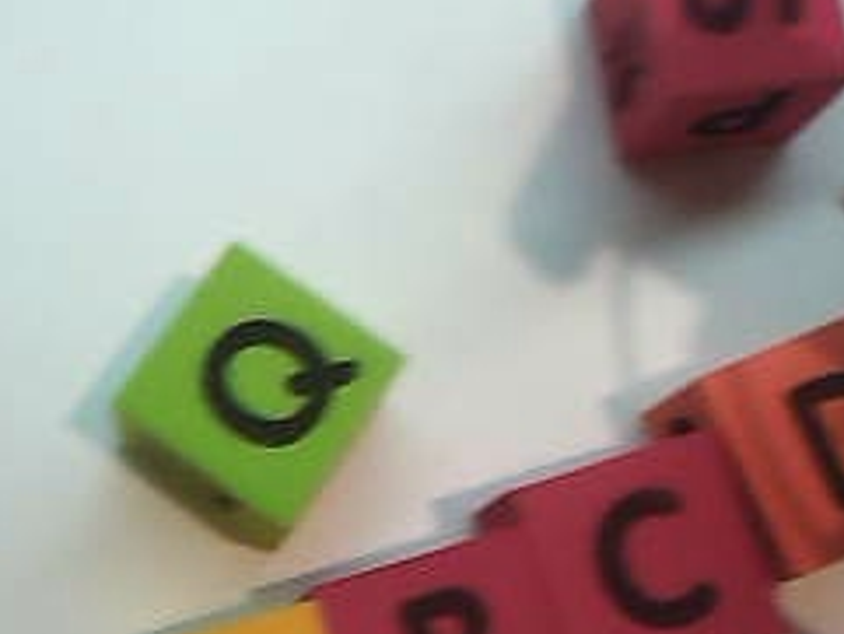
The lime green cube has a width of 2.1 inches.
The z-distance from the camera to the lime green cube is 14.6 inches.
